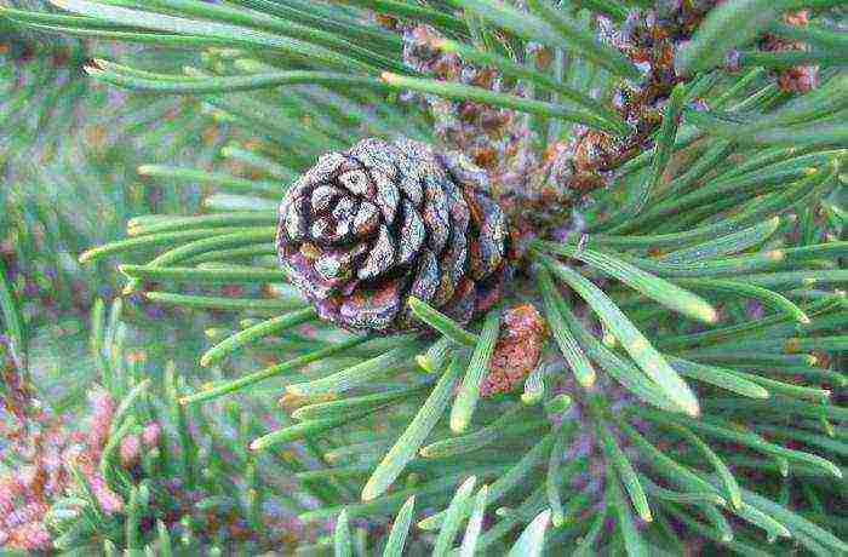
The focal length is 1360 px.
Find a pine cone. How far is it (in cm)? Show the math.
Location: (394, 235)
Edges: (280, 228), (505, 242)
Apparent size = sqrt((505 - 280)^2 + (242 - 228)^2) = 225 px
True size: about 3.4 cm
Depth = focal length * true size / apparent size = 1360 * 3.4 / 225 = 20.6 cm
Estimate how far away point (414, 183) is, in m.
0.20
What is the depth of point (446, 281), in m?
0.21
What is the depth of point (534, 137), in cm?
23.4
